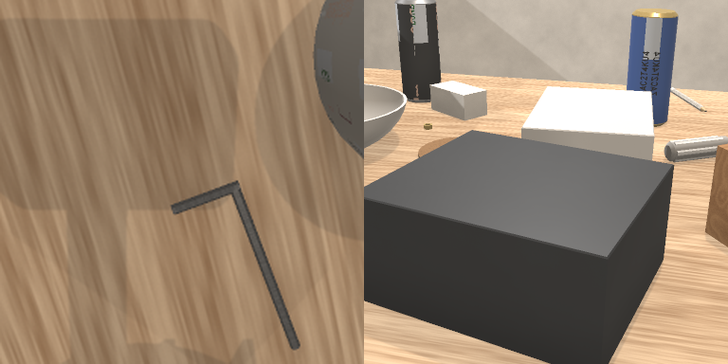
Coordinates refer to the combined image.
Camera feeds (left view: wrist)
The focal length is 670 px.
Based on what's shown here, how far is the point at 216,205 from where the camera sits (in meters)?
0.191

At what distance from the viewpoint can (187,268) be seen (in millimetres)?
196

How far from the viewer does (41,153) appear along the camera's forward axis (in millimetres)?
191

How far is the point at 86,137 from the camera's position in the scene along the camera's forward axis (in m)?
0.189

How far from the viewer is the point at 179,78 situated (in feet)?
0.604

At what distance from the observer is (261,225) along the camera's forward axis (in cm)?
19.1

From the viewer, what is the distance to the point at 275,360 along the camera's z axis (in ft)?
0.658

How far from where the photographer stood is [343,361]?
19.9 centimetres

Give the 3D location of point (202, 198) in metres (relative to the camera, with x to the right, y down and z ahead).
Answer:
(0.006, 0.005, 0.188)
